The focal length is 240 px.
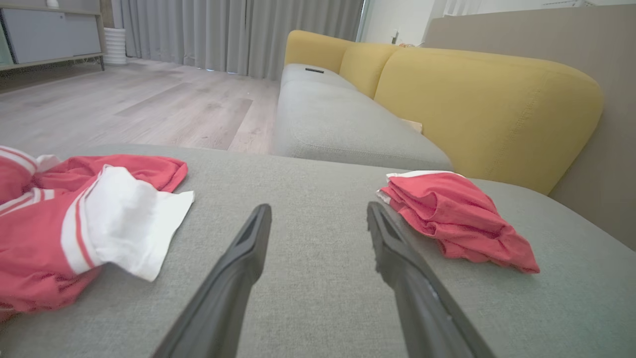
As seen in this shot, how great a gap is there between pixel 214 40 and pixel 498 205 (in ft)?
12.792

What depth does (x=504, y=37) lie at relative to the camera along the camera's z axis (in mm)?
1065

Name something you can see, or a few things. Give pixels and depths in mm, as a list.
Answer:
- jersey [75,223]: 194 mm
- folded garment [457,219]: 268 mm

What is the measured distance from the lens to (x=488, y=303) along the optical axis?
0.249 metres

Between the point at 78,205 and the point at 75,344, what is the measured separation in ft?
0.407

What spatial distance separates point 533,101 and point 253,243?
861 millimetres

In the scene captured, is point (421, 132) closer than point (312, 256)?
No

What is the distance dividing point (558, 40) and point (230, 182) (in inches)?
48.60

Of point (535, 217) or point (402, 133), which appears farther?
point (402, 133)

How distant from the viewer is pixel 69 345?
0.508ft

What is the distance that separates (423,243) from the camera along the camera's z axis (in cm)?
30.3

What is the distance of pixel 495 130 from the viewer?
2.339ft

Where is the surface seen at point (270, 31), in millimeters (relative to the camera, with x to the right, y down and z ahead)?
(-659, -2181, 3284)

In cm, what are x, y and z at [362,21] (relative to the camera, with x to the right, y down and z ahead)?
(59.7, -223.0, 316.1)

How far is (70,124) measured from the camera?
4.037 feet

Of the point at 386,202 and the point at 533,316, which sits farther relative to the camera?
the point at 386,202

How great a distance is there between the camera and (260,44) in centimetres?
335.2

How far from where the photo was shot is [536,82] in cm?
63.0
